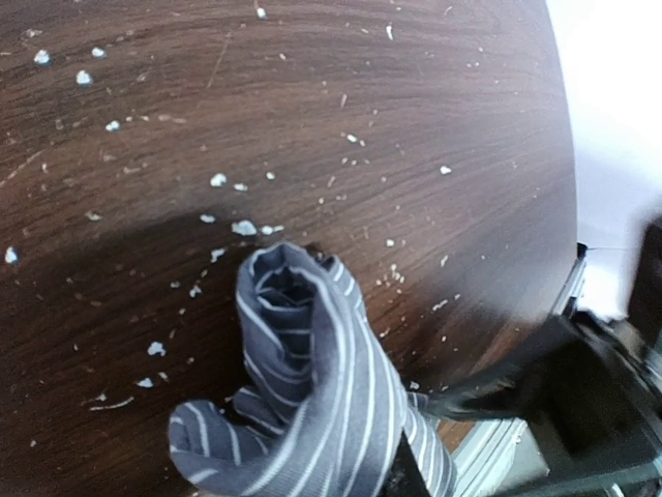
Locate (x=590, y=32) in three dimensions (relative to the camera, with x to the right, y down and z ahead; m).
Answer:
(0.356, -0.322, 0.335)

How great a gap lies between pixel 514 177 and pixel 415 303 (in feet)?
0.457

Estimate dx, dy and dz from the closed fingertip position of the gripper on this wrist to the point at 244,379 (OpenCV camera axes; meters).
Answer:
(-0.029, -0.017, 0.002)

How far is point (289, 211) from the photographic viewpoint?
0.101m

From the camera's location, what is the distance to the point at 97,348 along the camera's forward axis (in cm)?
6.7

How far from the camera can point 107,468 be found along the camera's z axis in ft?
0.219

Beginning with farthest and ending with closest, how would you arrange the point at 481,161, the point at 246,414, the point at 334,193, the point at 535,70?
the point at 535,70 > the point at 481,161 > the point at 334,193 > the point at 246,414

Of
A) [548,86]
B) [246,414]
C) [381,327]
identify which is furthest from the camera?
[548,86]

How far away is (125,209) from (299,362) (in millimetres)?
56

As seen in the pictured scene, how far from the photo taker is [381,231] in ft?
0.424

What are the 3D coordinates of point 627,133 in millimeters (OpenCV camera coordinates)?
(414, -181, 363)

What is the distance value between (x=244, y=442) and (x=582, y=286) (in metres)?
0.607

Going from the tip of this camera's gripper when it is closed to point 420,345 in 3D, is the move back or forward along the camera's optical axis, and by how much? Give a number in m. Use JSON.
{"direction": "forward", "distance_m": 0.062}

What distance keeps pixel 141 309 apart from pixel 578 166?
569 mm

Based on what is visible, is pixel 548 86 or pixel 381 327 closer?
pixel 381 327

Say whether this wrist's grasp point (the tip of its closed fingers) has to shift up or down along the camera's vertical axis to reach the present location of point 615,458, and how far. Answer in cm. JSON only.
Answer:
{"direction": "down", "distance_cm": 2.1}

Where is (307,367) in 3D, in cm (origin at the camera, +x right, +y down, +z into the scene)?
(-0.8, 2.6, 8.0)

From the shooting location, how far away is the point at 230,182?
0.088m

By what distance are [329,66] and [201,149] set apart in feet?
0.178

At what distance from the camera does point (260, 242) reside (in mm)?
96

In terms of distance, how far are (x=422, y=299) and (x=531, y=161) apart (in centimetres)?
18.2

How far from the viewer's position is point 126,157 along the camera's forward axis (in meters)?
0.068

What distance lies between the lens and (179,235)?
0.080m

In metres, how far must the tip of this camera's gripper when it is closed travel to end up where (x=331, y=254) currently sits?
0.057

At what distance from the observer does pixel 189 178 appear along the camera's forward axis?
0.262ft

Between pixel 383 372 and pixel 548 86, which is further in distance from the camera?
pixel 548 86

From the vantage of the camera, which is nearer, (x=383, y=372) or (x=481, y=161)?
(x=383, y=372)
